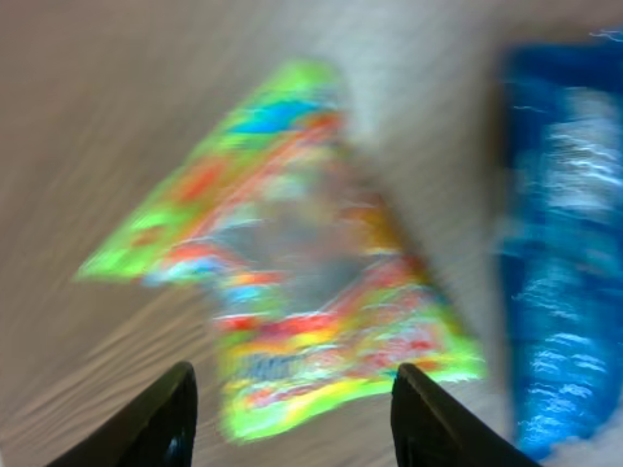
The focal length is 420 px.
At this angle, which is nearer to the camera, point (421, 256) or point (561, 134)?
point (561, 134)

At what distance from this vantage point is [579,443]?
0.237 metres

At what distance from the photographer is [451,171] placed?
20.3 centimetres

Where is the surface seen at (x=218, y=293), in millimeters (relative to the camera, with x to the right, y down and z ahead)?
(-55, 36, 248)

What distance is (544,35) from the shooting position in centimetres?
17.6

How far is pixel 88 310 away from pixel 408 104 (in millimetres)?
248

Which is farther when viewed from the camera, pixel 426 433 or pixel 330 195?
pixel 330 195

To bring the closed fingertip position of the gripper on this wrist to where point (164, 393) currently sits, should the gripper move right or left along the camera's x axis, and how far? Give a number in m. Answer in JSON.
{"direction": "left", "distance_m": 0.022}

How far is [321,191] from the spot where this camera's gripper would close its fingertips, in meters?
0.134

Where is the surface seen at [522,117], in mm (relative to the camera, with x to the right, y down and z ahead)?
(87, -48, 177)

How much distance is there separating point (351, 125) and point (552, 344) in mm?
137

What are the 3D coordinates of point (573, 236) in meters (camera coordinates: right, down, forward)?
(0.109, 0.001, 0.180)

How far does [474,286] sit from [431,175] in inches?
2.45

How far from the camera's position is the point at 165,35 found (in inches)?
8.27

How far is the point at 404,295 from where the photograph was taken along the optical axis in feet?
0.721

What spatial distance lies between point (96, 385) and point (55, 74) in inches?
8.81

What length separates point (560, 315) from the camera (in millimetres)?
190

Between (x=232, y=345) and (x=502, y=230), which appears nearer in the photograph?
(x=502, y=230)

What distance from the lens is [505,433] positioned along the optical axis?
24.6 centimetres

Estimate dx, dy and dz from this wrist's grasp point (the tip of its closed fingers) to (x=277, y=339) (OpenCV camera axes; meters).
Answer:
(-0.014, 0.023, 0.135)

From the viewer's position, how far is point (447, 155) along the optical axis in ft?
0.657

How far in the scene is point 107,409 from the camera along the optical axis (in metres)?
0.319

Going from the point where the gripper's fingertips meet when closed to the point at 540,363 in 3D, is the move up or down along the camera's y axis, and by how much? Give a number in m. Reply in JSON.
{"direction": "down", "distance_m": 0.026}

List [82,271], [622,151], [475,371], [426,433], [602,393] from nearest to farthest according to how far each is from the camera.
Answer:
[426,433], [622,151], [602,393], [475,371], [82,271]

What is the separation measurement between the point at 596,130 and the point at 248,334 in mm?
188

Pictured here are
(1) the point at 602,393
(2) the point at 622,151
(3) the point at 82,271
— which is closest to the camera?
(2) the point at 622,151

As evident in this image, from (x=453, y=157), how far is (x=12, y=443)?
0.440m
